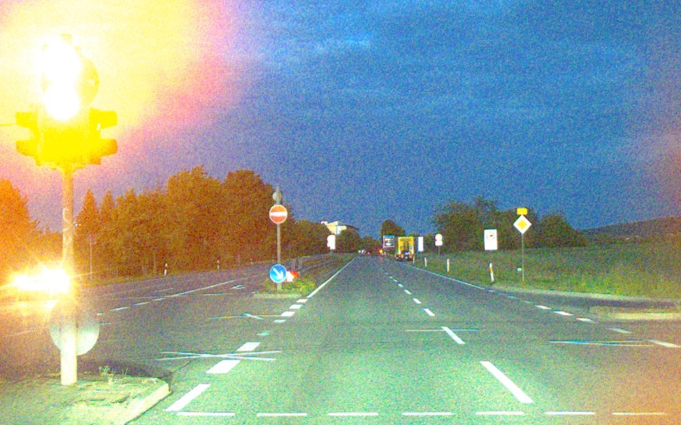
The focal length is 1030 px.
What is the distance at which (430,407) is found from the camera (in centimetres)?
1021

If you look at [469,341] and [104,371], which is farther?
[469,341]

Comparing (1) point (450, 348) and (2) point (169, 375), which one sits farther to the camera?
(1) point (450, 348)

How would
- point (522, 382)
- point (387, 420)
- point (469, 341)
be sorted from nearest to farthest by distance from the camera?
point (387, 420), point (522, 382), point (469, 341)

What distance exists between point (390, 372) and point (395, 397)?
2325 millimetres

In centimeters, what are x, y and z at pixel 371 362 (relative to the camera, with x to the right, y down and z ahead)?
(44, 201, 1434)

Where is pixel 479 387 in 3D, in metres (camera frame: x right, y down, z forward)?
(1.59, 1.91, 11.66)

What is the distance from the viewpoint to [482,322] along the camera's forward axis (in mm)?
22856

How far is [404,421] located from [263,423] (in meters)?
1.27

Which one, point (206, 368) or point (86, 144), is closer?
point (86, 144)

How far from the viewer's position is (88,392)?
10279mm

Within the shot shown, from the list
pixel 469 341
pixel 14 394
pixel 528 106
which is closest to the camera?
pixel 14 394

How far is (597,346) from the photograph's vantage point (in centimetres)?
1700

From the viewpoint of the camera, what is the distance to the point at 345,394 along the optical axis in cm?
1110

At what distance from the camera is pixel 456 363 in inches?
555

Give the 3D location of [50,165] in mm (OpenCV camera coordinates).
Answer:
(-2994, -466, 10767)

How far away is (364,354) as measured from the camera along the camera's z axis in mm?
15613

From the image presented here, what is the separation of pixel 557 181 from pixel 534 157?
1.43 metres

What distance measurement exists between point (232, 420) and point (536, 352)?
303 inches

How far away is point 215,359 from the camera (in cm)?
1485

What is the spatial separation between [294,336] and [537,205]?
1118 inches

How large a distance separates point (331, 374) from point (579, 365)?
3593mm

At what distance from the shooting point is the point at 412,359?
48.3 feet
